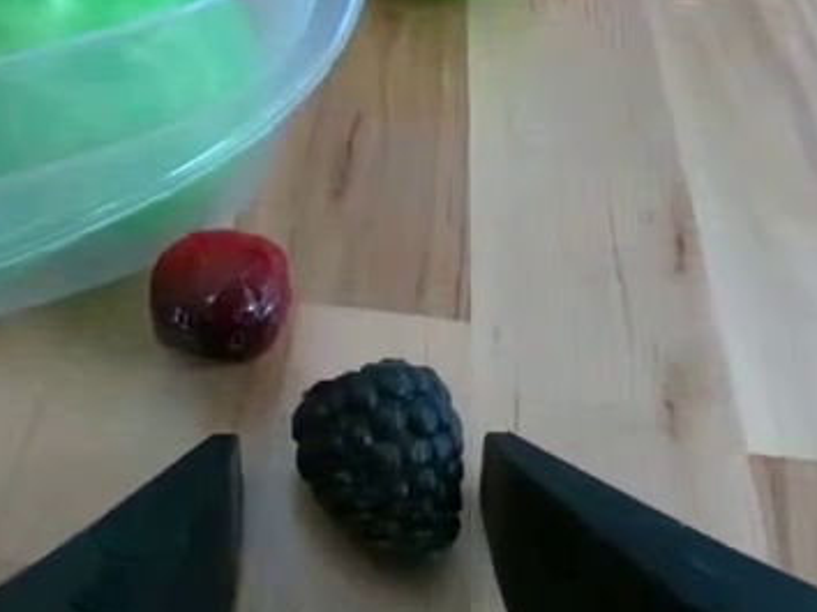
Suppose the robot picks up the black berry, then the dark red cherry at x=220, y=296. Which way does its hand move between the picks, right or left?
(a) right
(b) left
b
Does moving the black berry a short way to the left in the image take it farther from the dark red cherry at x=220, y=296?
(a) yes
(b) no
b
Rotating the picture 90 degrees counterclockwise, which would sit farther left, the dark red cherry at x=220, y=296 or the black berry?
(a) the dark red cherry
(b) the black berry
a
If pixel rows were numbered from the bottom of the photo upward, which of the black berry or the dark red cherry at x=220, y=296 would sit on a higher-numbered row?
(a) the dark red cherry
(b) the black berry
a
